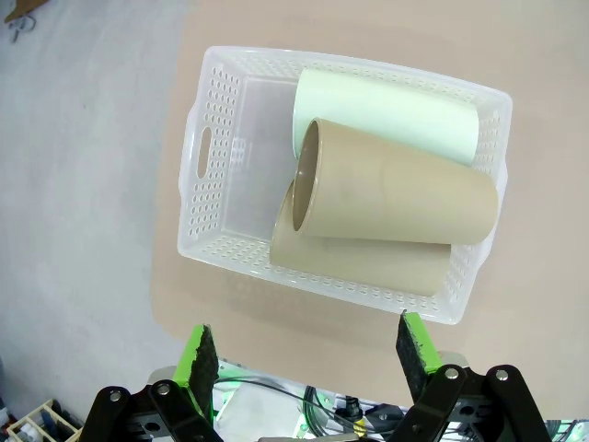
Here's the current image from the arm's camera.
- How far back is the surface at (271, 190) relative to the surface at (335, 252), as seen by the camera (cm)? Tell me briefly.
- 8.0 cm.
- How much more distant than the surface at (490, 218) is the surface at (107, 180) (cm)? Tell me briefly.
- It's 125.7 cm deeper.
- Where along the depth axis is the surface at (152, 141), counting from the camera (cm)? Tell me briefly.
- Roughly 139.8 cm from the viewpoint.
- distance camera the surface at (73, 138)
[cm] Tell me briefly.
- Roughly 152.3 cm from the viewpoint.
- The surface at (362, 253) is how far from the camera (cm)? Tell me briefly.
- 29.0 cm or so.
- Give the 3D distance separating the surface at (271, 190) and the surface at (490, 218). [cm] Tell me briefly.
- That's roughly 23.1 cm.
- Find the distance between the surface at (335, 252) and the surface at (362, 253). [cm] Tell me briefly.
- Best guess: 2.4 cm.
